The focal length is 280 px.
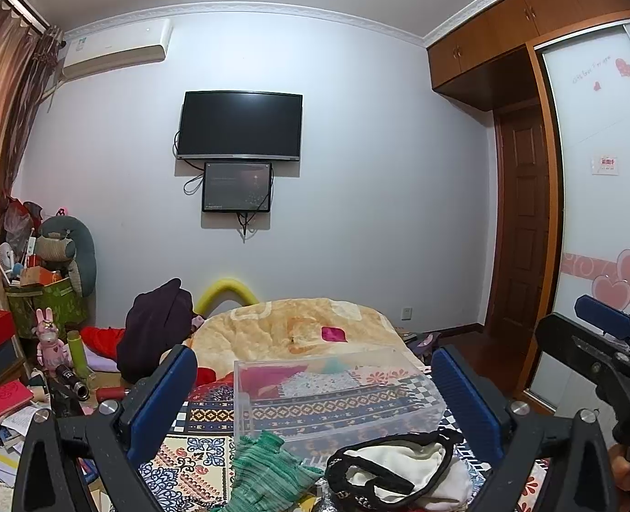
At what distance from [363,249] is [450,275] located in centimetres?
83.4

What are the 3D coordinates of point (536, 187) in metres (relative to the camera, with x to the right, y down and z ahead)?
(1.698, -0.545, 1.630)

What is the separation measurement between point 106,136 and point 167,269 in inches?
39.22

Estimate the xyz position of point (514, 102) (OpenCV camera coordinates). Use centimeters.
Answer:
(166.1, -130.8, 165.9)

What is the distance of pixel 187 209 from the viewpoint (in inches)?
60.72

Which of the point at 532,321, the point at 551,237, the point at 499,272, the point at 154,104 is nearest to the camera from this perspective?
the point at 551,237

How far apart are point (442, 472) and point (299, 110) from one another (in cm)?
177.4

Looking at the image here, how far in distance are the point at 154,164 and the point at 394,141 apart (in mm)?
1590

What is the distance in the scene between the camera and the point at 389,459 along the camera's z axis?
227 mm

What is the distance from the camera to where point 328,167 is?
1733 millimetres

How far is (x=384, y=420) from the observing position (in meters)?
0.26

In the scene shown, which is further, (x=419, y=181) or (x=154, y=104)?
(x=419, y=181)

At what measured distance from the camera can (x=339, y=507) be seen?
0.17m

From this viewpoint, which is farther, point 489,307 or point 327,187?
point 489,307

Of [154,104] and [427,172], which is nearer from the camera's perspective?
[154,104]

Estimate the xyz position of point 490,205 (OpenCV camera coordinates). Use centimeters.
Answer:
(156.3, -46.6, 213.5)

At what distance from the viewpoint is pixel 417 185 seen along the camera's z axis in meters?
1.92

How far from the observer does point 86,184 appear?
132.2cm

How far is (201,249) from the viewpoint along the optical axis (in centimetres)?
159.6

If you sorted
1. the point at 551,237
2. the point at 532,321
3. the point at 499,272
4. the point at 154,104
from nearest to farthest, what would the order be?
the point at 551,237
the point at 154,104
the point at 532,321
the point at 499,272

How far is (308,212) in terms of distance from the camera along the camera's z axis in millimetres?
1737

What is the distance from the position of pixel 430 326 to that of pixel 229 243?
5.475 ft

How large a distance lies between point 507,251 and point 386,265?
1.13 meters
